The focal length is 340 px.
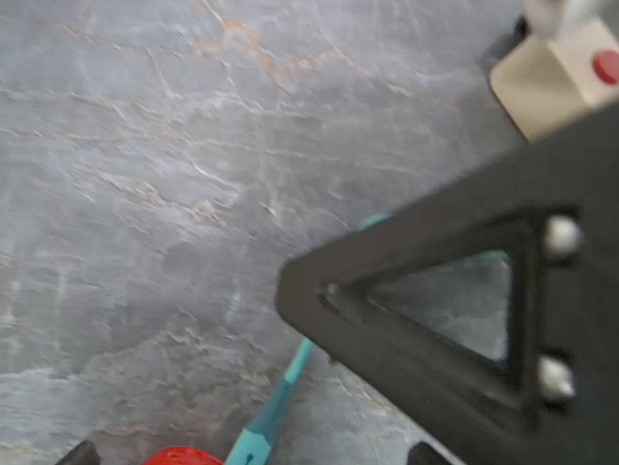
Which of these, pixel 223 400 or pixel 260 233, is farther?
pixel 260 233

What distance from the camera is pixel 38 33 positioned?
0.424 ft

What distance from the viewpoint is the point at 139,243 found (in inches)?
4.77

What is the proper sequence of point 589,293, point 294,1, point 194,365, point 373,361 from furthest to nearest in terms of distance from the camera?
point 294,1
point 194,365
point 373,361
point 589,293

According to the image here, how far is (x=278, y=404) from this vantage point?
119mm

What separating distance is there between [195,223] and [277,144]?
4.9 cm

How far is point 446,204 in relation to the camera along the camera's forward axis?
0.073m

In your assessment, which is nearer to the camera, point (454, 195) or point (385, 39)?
point (454, 195)

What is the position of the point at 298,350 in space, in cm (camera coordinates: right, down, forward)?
(-0.5, 4.3, 13.1)

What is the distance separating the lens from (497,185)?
0.222ft

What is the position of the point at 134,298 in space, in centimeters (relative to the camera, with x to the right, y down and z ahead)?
(-6.5, 2.3, 11.5)

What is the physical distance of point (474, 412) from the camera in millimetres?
67

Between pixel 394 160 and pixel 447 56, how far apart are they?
68 mm

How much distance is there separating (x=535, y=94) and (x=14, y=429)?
251 millimetres

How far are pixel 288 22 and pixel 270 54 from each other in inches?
0.80

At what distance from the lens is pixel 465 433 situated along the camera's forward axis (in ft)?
0.218

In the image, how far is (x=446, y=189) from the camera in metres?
0.074

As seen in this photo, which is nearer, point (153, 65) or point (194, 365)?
point (194, 365)

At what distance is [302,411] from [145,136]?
119 mm

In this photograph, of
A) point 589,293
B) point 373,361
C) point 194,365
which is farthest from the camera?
point 194,365

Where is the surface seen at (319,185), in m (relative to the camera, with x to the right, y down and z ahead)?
(0.003, -0.019, 0.153)

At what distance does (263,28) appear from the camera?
165mm
